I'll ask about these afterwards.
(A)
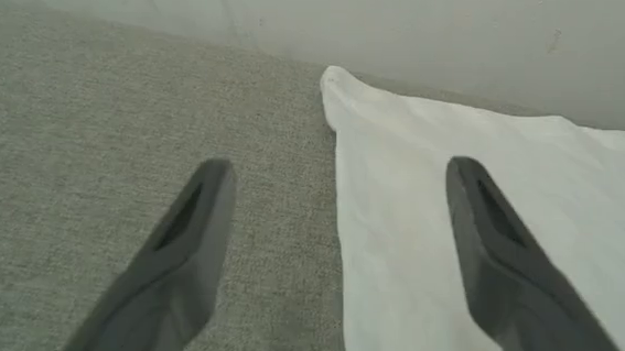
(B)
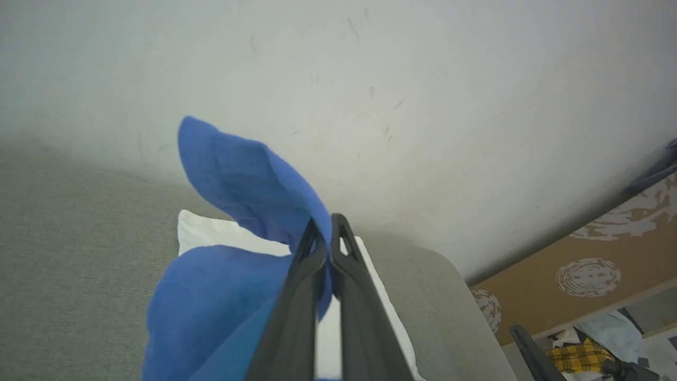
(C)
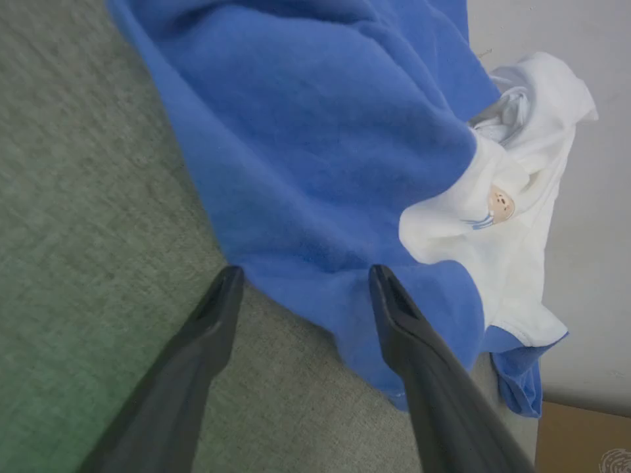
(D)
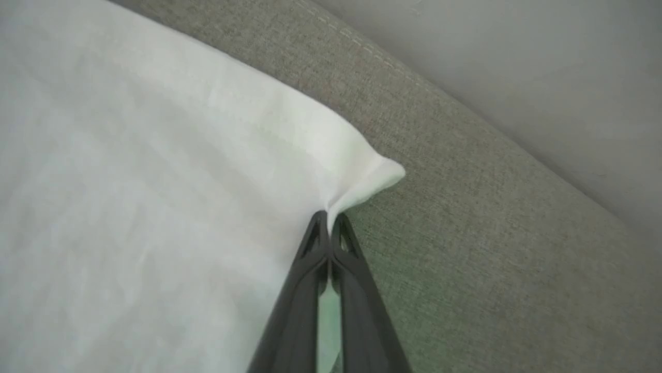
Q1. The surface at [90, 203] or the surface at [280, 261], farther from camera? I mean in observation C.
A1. the surface at [280, 261]

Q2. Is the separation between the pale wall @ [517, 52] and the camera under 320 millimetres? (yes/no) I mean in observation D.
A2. yes

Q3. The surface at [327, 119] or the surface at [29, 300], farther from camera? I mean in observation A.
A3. the surface at [327, 119]

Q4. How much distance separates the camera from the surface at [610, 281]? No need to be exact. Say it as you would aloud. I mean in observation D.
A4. one hundred thirty-five millimetres

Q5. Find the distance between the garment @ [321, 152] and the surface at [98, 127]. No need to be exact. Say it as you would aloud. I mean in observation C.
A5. sixty-four millimetres

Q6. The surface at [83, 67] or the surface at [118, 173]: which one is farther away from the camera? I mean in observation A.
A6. the surface at [83, 67]

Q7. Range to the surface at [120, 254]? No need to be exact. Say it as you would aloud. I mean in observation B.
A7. two hundred ninety millimetres

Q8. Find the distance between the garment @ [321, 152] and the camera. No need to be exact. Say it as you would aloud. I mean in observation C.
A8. one hundred six millimetres

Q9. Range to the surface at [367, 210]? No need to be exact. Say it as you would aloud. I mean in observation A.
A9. two hundred sixteen millimetres

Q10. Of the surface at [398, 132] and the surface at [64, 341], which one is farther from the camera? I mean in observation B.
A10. the surface at [398, 132]

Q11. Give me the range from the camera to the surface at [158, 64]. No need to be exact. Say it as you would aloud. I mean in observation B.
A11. three hundred eighty-seven millimetres

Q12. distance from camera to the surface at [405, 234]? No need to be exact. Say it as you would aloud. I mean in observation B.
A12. seven hundred ninety-one millimetres

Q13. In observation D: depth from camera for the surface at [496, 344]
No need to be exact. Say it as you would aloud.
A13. one hundred ten millimetres

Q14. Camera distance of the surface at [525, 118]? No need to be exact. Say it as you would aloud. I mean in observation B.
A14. five hundred thirty-eight millimetres

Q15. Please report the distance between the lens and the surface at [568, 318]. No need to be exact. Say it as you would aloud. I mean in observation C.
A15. seven hundred eleven millimetres

